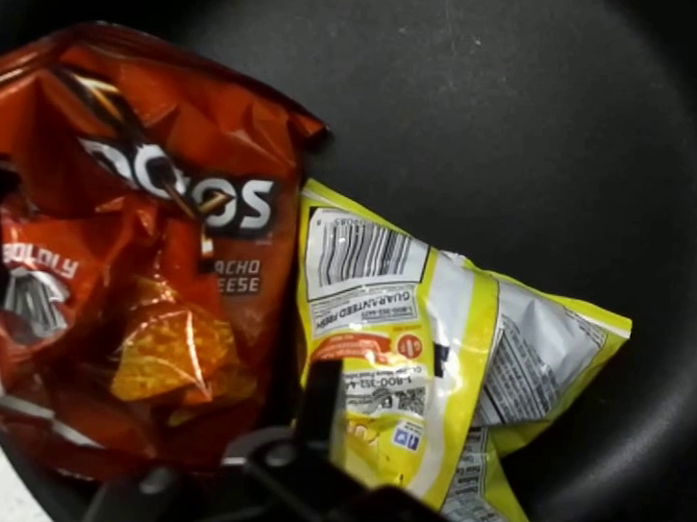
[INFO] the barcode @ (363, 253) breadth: 0.03 m
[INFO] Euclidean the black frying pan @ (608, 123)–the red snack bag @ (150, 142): 0.16 m
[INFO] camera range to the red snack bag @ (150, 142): 0.19 m
